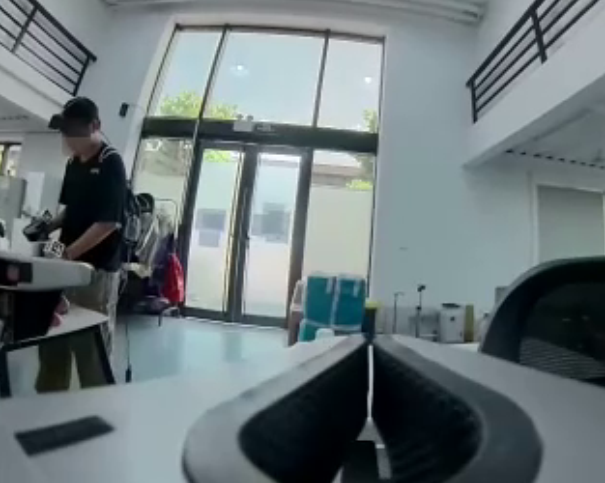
Tell me which of the surface at 306,225 and the surface at 528,43 sits nearer to the lens.
The surface at 528,43

Need depth of the surface at 387,122 from the camera. Use m.
3.58 metres

Give the 3D distance separating the surface at 194,95 and the surface at 387,122. Use m.
2.90 metres

Less than 4.5 metres from the camera: is that where the surface at 488,244 is? Yes or no?
Yes

Depth of the surface at 265,89 from the viewer? Use m.
3.94 metres

Please report the distance between the lens and the surface at 366,174. Use m.
3.80 metres

